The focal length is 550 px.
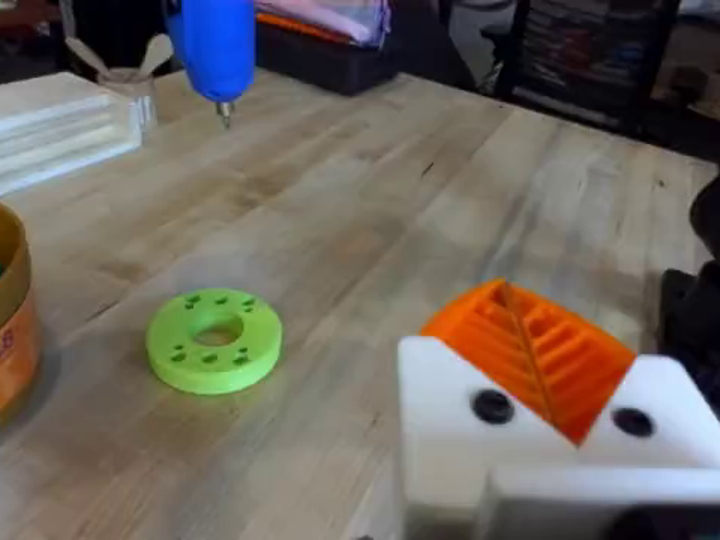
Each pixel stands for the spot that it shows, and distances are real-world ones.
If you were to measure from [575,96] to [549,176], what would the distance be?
3.727ft

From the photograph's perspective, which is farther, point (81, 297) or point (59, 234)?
point (59, 234)

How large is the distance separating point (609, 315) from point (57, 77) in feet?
2.026

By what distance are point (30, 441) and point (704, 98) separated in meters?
2.016

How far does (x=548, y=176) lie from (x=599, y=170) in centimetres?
9.1

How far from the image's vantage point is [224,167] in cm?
59.9

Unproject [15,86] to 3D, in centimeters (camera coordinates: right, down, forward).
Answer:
(-35.5, -18.9, 57.1)

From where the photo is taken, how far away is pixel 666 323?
1.480ft

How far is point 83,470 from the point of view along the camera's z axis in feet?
0.978

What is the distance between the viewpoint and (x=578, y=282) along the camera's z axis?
0.509m

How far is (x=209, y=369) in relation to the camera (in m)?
0.341

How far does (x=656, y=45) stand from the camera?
1519 millimetres

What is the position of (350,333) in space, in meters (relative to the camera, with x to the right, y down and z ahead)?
(-0.007, 0.048, 0.412)

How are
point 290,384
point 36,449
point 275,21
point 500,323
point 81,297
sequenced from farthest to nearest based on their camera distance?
point 275,21, point 81,297, point 290,384, point 36,449, point 500,323

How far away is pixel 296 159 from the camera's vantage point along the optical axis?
0.640m

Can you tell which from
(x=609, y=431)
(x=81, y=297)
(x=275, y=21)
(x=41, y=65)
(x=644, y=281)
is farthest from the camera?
(x=41, y=65)

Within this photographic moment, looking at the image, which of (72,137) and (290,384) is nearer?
(290,384)

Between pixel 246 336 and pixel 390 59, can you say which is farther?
pixel 390 59

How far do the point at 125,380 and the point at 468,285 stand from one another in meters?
0.285

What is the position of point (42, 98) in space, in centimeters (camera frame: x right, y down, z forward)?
(-31.9, -17.2, 55.6)

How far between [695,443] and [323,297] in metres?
0.352

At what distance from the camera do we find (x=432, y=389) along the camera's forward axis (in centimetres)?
11.8

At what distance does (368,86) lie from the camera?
0.869 meters
